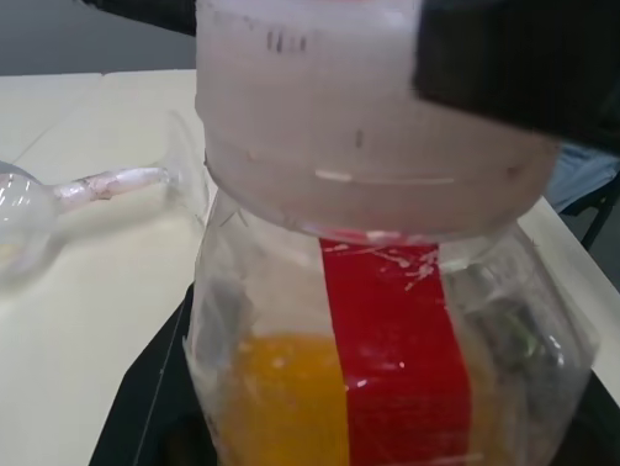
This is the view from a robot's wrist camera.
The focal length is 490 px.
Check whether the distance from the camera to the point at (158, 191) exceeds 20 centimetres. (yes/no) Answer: yes
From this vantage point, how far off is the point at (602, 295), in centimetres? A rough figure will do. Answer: About 26 centimetres from the camera.
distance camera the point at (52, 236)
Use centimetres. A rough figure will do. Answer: Close to 30 centimetres.
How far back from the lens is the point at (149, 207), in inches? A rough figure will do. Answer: Looks like 13 inches.
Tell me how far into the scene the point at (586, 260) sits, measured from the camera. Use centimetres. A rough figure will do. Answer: That's 28 centimetres.
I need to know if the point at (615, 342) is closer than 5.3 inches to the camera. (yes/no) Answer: no
